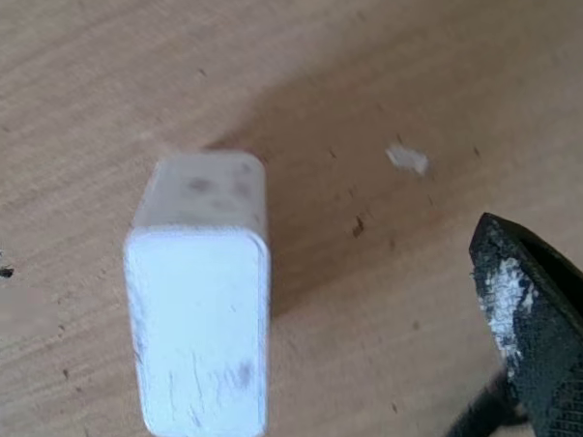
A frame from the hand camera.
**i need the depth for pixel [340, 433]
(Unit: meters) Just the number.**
0.203

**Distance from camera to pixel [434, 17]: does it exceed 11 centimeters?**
yes

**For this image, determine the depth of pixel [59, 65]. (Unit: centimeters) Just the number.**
19.2

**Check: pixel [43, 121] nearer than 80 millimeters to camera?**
no

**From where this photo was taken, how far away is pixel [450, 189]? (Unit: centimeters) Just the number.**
20.0

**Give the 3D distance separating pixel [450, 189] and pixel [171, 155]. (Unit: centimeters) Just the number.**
8.4

